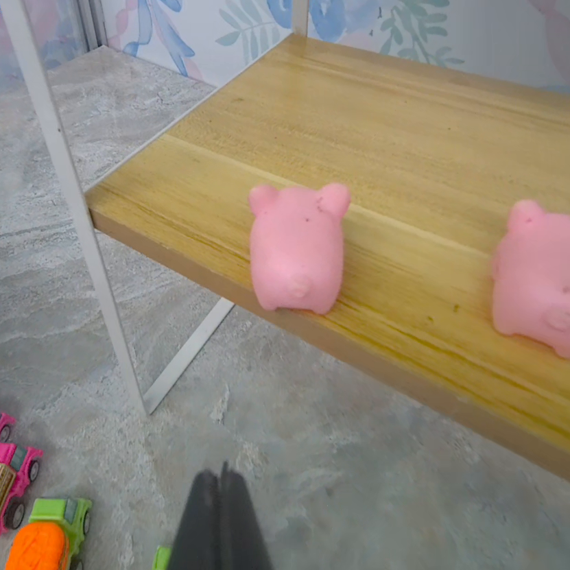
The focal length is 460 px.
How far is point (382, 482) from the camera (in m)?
0.27
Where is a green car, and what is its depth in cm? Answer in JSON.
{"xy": [44, 566], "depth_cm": 21.7}
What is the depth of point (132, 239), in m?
0.19
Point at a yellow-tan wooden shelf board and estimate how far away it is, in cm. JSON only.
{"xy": [442, 160], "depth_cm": 20.8}
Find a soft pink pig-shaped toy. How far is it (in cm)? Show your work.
Position in the image: (296, 240)
Endpoints: (299, 188), (301, 308)
Apparent span = √((301 - 299)² + (308 - 188)²) = 120 px
Actual span ≈ 3.7 cm
Depth = focal length × actual span / apparent span = 460 × 3.7 / 120 = 14.2 cm
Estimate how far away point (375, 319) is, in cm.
14.9
